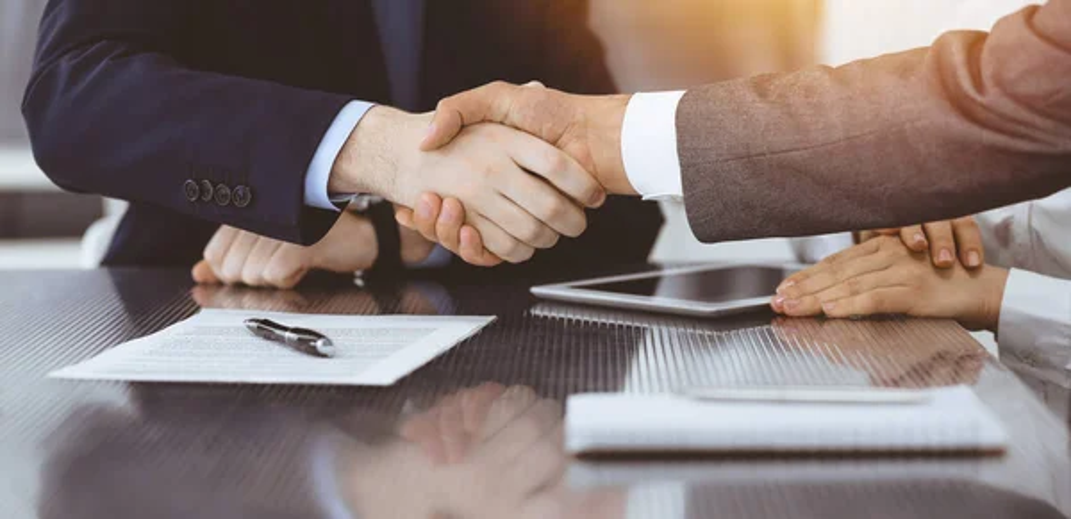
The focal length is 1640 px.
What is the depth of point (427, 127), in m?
1.37
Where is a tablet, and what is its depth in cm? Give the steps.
Location: (679, 291)
Endpoints: (536, 295), (800, 266)
Span in the image = sqrt((800 - 536)**2 + (295 - 266)**2) = 266 px
Real span ~ 20.9 cm
Distance from the camera = focal length * real span / span in the image = 1640 * 20.9 / 266 = 128.9 cm
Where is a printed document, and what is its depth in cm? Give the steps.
Location: (277, 361)
Endpoints: (49, 375), (491, 318)
Span in the image = sqrt((491 - 49)**2 + (375 - 318)**2) = 446 px
Real span ~ 29.3 cm
Distance from the camera = focal length * real span / span in the image = 1640 * 29.3 / 446 = 107.7 cm
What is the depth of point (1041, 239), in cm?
153.2
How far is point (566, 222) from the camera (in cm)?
136.5
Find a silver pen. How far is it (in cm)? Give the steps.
Location: (809, 395)
Endpoints: (680, 393), (929, 396)
Span in the image = sqrt((929 - 680)**2 + (396 - 393)**2) = 249 px
Real span ~ 13.3 cm
Distance from the camera = focal length * real span / span in the image = 1640 * 13.3 / 249 = 87.6 cm
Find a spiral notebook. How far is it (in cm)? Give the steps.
Location: (780, 425)
Endpoints: (566, 425), (998, 425)
Span in the image = 998 - 566 = 432 px
Real span ~ 22.7 cm
Distance from the camera = focal length * real span / span in the image = 1640 * 22.7 / 432 = 86.2 cm
